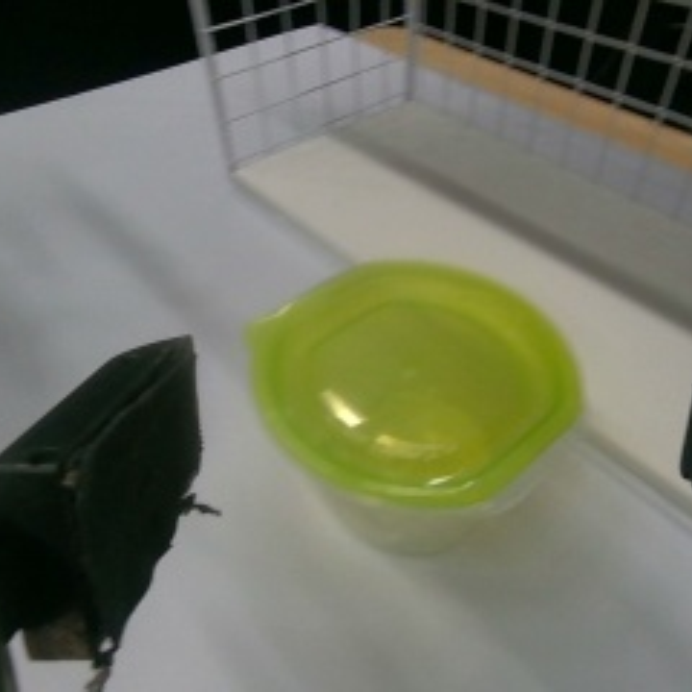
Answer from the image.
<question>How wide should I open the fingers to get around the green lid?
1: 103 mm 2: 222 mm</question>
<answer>1</answer>
